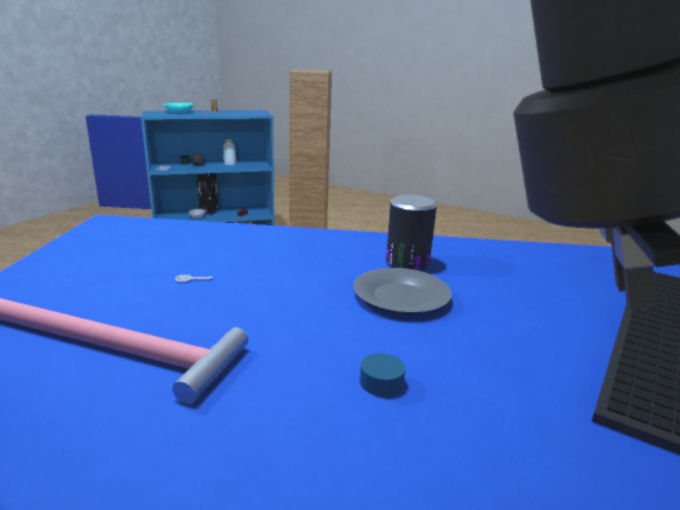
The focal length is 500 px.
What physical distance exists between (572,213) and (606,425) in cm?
37.5

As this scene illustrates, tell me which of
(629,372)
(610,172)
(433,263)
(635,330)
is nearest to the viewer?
(610,172)

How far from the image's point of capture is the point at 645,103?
180mm

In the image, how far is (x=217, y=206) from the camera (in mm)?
2558

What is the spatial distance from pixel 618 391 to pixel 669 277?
14.92 inches

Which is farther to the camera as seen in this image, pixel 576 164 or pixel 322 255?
pixel 322 255

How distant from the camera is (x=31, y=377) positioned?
1.723ft

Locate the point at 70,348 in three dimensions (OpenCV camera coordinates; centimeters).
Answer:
(-31.3, 10.9, 57.7)

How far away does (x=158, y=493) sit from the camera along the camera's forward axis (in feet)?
1.310

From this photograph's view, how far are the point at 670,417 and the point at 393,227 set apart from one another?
437 mm

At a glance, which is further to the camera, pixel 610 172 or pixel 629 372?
pixel 629 372

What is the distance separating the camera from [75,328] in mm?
580

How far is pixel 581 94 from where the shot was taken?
0.192m

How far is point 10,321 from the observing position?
613mm

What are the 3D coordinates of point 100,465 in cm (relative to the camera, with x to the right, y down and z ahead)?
(-20.4, 17.9, 42.2)

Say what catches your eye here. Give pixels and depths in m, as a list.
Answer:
- cylinder (382,375): 0.520 m
- keyboard (673,372): 0.555 m
- hammer (133,343): 0.557 m
- can (411,232): 0.785 m

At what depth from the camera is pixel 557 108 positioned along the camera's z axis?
19.7 centimetres

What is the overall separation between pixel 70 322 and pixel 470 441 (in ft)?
1.520
